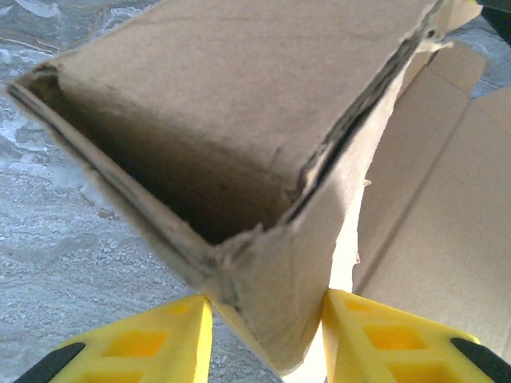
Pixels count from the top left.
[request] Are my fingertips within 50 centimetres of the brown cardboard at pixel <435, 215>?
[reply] Yes.
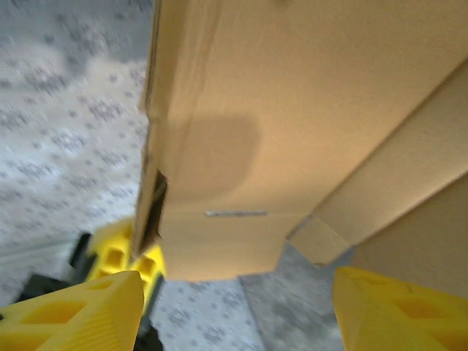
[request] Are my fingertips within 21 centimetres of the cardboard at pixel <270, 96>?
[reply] Yes.
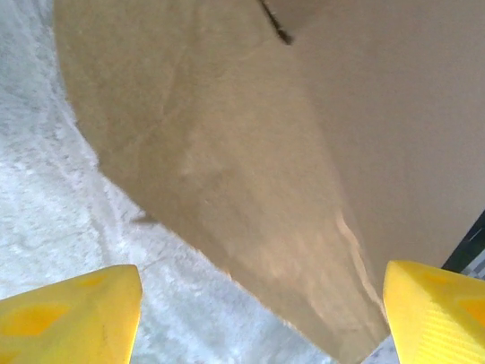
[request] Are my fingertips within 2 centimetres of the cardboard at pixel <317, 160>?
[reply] No.
